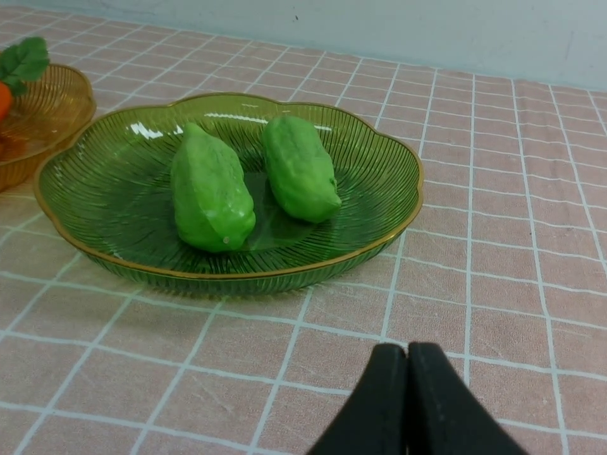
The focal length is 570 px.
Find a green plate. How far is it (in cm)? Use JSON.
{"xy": [97, 189], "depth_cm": 39.7}
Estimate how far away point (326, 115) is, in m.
0.478
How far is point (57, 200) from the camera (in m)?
0.355
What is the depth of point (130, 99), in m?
0.557
